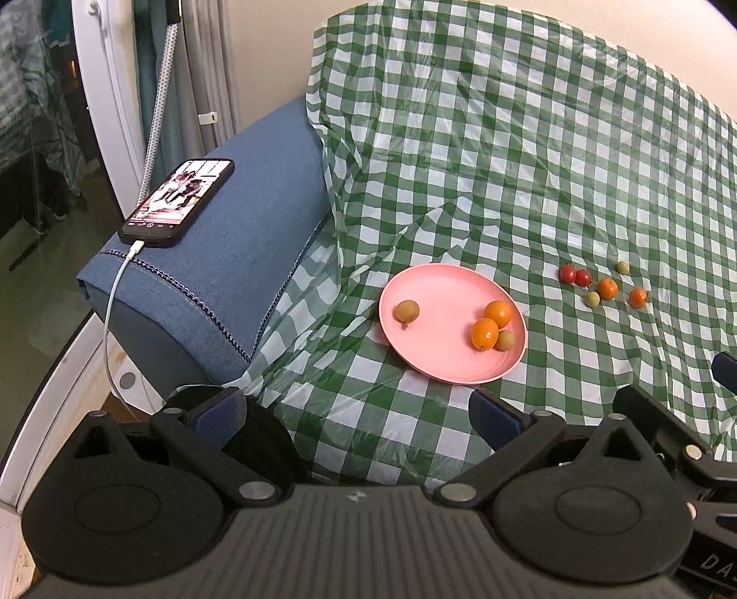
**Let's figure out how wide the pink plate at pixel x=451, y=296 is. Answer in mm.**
Best guess: 198 mm.

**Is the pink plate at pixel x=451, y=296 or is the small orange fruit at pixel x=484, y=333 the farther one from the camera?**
The farther one is the pink plate.

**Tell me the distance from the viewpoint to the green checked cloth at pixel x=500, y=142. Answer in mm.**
Close to 603 mm.

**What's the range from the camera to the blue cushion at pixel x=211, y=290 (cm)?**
Looks like 29.4 cm.

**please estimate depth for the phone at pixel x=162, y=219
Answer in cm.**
The depth is 29.3 cm.

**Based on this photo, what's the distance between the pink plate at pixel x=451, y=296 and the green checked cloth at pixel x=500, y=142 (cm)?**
About 38.2 cm.

